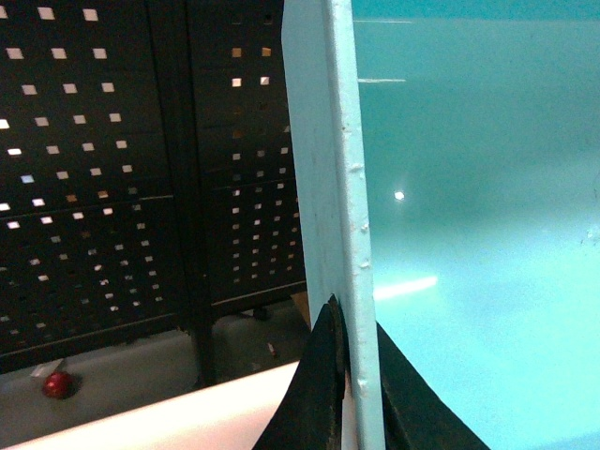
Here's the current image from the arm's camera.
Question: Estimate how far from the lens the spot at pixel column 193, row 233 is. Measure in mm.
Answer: 619 millimeters.

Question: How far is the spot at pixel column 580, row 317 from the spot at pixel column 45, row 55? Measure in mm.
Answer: 489 millimeters.

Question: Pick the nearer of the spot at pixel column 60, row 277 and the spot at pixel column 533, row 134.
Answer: The spot at pixel column 533, row 134.

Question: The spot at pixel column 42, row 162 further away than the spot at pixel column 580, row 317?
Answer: Yep.

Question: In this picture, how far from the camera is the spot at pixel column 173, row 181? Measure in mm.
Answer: 543 millimeters.

